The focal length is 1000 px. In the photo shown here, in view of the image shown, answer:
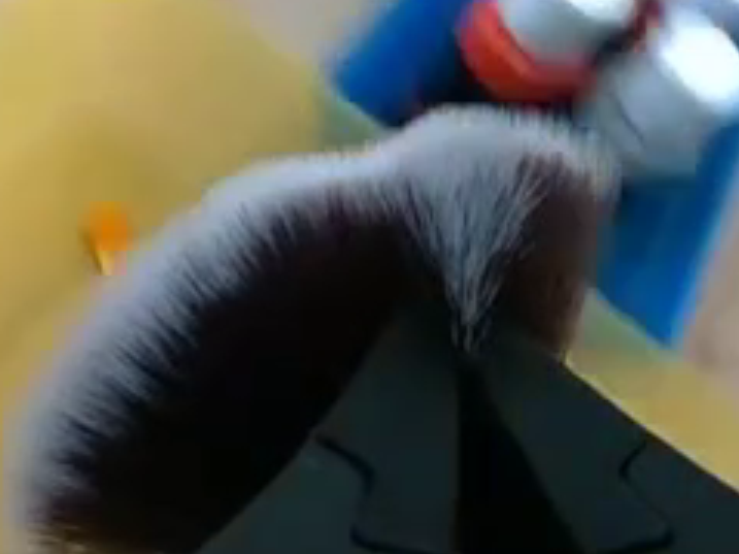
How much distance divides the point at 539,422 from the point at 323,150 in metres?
0.178

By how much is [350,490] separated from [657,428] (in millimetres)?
213

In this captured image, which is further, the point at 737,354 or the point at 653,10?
the point at 737,354

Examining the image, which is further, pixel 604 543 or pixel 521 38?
pixel 521 38

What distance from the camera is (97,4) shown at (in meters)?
0.240

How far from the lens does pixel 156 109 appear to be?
268 millimetres

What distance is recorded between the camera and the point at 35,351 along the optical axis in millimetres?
258

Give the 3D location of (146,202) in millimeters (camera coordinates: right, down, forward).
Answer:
(-64, -22, 285)

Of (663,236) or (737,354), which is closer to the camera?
(663,236)

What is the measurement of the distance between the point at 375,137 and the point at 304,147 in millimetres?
20

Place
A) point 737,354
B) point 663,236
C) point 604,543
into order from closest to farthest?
point 604,543 → point 663,236 → point 737,354

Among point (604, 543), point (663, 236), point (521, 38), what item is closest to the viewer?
point (604, 543)

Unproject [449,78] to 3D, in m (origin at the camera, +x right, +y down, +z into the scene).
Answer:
(0.022, -0.055, 0.274)

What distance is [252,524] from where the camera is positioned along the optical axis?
0.209 ft

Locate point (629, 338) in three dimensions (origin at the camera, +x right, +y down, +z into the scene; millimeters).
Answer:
(65, 15, 253)

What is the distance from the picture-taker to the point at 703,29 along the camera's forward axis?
0.256m

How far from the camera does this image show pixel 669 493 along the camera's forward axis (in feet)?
0.221

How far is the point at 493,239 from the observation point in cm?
10.0

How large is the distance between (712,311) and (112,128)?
0.215 meters

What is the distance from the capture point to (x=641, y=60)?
0.255 meters

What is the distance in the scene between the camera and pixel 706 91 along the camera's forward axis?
24.6 centimetres
